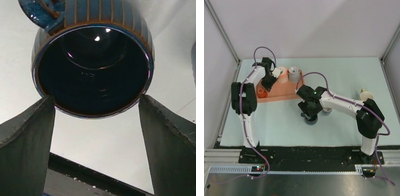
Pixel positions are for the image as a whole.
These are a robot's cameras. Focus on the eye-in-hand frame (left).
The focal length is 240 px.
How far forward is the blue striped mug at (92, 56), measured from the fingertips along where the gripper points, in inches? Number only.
2.3

